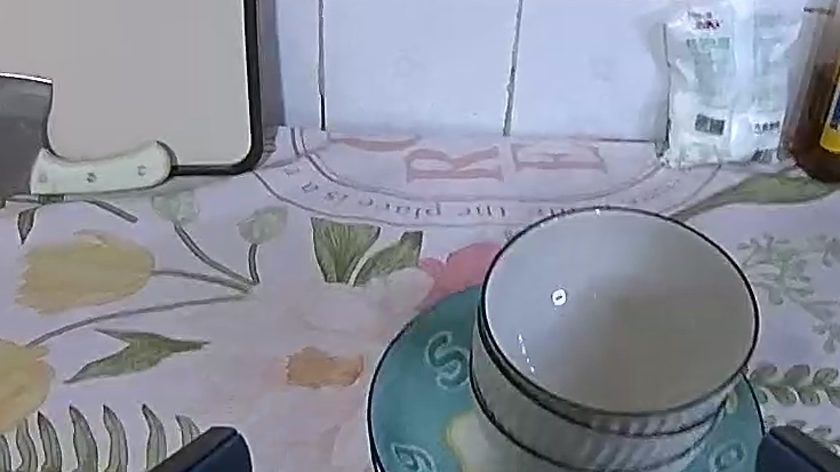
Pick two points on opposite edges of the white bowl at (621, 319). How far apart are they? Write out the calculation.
Physical span ≈ 11.9 cm
Edge pixels: (490, 268), (745, 366)
Apparent span = √((745 − 490)² + (366 − 268)²) = 273 px
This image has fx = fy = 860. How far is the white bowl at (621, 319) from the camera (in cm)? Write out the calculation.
Depth = focal length × physical span / apparent span = 860 × 11.9 / 273 = 37.5 cm
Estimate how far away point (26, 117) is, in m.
0.57
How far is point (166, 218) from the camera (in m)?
0.58
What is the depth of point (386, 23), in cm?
63.8
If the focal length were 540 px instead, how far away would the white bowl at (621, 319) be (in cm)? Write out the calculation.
Depth = focal length × physical span / apparent span = 540 × 11.9 / 273 = 23.5 cm
